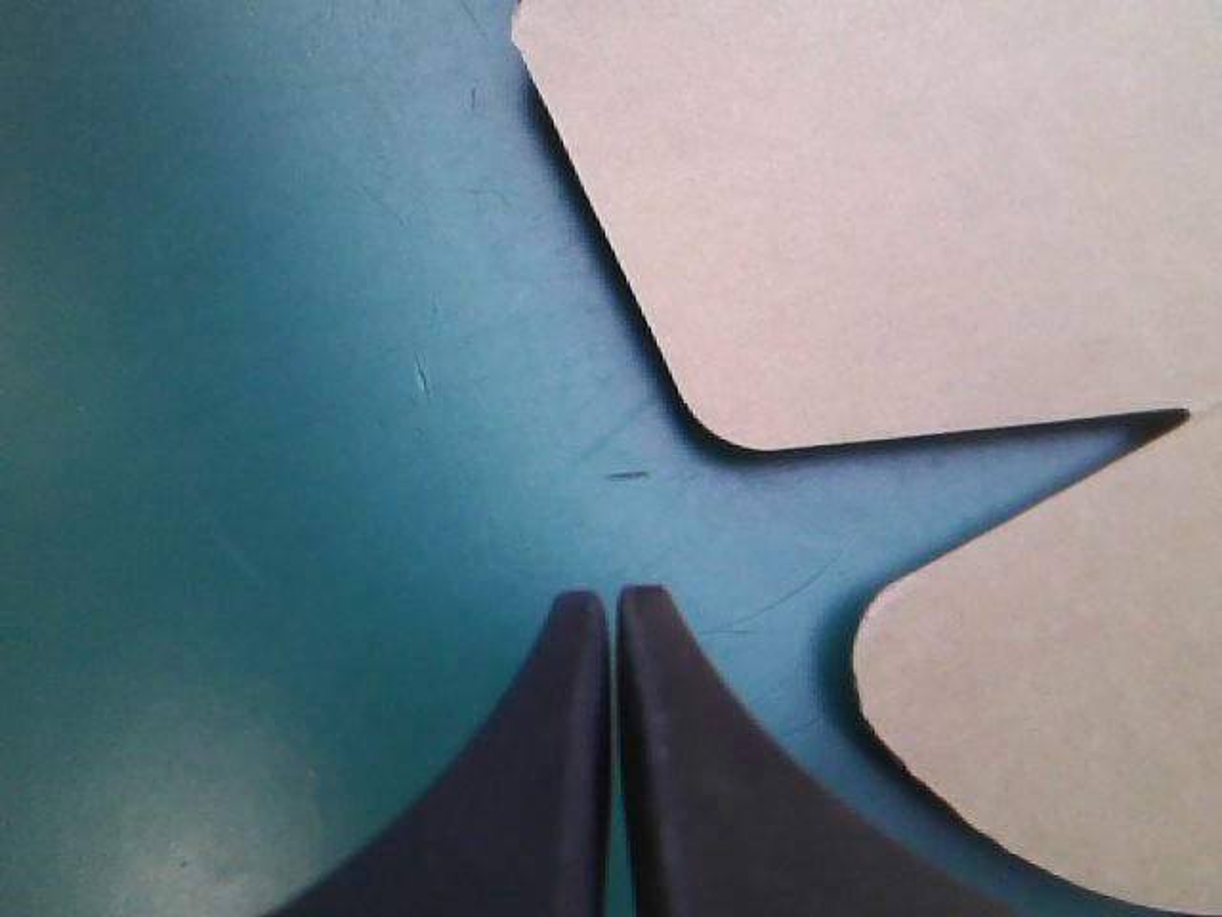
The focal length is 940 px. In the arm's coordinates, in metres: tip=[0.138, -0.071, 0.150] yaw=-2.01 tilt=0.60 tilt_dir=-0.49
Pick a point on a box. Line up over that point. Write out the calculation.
Box: at (917, 211)
Spot straight below the gripper: (601, 650)
Error right in the picture ≈ 0.077 m
Error up in the picture ≈ 0.098 m
Picture right, in the arm's axes = (cos(yaw), sin(yaw)) = (cos(-2.01), sin(-2.01)) = (-0.425, -0.905)
Picture up, in the arm's axes = (-sin(yaw), cos(yaw)) = (0.905, -0.425)
Move = error right × picture right + error up × picture up = 0.077 × (-0.425, -0.905) + 0.098 × (0.905, -0.425) = (0.056, -0.111) m
Target = tip + move = (0.138, -0.071) + (0.056, -0.111) = (0.194, -0.182) m
Length of the move = √(0.056² + (-0.111)²) = 0.124 m
Lined up to begin with (within 0.02 m)? 0.124 ≥ 0.02, so no
